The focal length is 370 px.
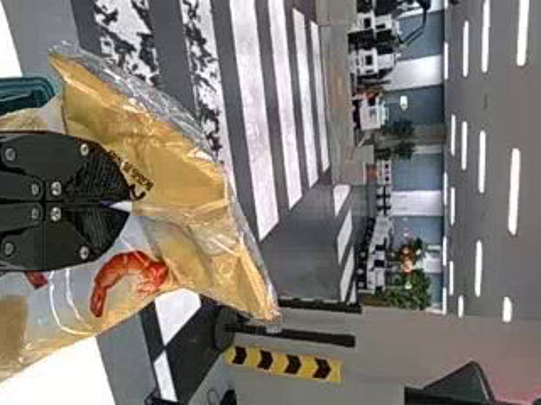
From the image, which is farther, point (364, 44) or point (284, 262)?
point (364, 44)

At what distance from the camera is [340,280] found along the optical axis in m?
7.19

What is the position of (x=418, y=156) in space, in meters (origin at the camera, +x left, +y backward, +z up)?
(-5.239, -13.436, 1.660)

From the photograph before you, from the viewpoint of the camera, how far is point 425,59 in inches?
493.32

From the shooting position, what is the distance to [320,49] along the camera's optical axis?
18.819 ft

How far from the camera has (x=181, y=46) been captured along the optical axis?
210.6 centimetres

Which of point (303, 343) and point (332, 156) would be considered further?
point (332, 156)

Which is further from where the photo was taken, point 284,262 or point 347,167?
point 347,167

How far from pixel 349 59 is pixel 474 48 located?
264.6 cm

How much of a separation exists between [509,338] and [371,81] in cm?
810.8

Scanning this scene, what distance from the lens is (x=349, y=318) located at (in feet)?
9.59

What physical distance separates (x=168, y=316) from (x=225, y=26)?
2.06 metres

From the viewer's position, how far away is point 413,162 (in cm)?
1351.4

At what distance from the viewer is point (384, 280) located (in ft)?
30.57

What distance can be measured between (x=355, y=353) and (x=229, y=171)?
1507 mm

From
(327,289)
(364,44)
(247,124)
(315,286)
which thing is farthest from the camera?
(364,44)

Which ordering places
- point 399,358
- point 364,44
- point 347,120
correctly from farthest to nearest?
point 364,44 → point 347,120 → point 399,358

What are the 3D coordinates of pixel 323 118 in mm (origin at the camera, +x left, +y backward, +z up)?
(-841, -5936, 1341)

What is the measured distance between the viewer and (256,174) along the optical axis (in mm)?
3169

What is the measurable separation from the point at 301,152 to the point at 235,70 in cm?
198.5

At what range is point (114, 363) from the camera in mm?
1582

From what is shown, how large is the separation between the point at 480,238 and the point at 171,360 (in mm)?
7682

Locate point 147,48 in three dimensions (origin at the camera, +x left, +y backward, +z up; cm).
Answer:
(62.5, -181.9, 79.1)
